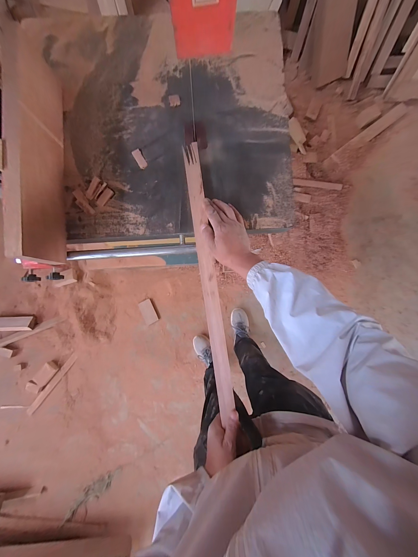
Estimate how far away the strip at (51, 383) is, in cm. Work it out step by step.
Opposite edges: (76, 354), (27, 414)
Physical size: about 47.1 cm
Apparent size = sqrt((76 - 27)^2 + (414 - 354)^2) = 77 px
Focal length: about 200 px
Distance = focal length * physical size / apparent size = 200 * 47.1 / 77 = 122.3 cm
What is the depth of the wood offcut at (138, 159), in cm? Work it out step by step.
Opposite edges: (134, 149), (145, 169)
Physical size: about 5.2 cm
Apparent size = sqrt((145 - 134)^2 + (169 - 149)^2) = 23 px
Distance = focal length * physical size / apparent size = 200 * 5.2 / 23 = 45.2 cm
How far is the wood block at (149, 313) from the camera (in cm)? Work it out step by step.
Opposite edges: (143, 300), (153, 323)
Physical size: about 16.1 cm
Apparent size = sqrt((153 - 143)^2 + (323 - 300)^2) = 25 px
Distance = focal length * physical size / apparent size = 200 * 16.1 / 25 = 128.8 cm
